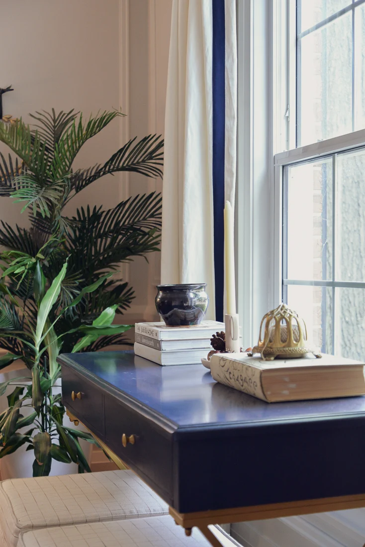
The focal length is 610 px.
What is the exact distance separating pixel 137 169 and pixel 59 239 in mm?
575

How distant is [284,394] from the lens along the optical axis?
3.40 feet

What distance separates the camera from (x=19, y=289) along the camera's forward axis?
9.64ft

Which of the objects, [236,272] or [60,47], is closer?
[236,272]

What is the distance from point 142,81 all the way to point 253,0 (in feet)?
4.66

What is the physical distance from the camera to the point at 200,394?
1.13 m

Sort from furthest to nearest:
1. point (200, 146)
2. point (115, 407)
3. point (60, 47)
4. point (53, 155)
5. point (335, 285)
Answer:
point (60, 47) → point (53, 155) → point (200, 146) → point (335, 285) → point (115, 407)

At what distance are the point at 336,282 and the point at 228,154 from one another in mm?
624

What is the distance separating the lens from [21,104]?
11.6 ft

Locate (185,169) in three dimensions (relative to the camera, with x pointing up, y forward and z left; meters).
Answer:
(0.39, 2.28, -0.01)

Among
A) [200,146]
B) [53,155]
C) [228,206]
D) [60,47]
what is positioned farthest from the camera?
[60,47]

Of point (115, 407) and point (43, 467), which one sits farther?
point (43, 467)

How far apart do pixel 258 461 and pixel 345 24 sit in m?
1.52

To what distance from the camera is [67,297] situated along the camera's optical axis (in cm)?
257

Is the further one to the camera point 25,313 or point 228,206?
point 25,313

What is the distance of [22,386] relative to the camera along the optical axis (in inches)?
119

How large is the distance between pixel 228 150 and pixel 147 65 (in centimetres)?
164

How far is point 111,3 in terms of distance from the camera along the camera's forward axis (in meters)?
3.62

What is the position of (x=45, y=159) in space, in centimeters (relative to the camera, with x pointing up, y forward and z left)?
(51, 273, 62)

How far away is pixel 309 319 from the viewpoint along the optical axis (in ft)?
6.81

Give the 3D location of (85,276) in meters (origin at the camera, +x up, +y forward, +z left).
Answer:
(-0.01, 2.91, 0.46)

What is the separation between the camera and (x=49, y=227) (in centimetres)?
286

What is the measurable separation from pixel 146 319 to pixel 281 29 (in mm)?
1830
